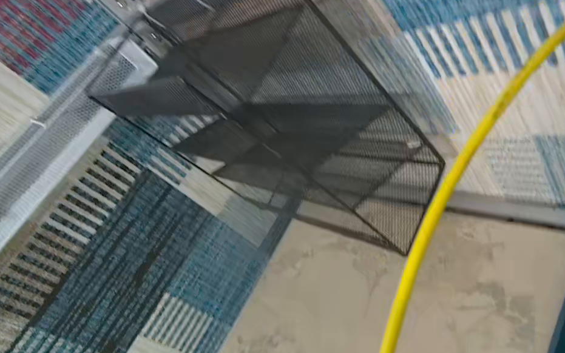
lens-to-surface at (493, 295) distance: 42.6 centimeters.
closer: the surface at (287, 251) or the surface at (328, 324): The surface at (328, 324).
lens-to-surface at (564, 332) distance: 30.2 centimeters.
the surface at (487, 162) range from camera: 46.6 centimeters.
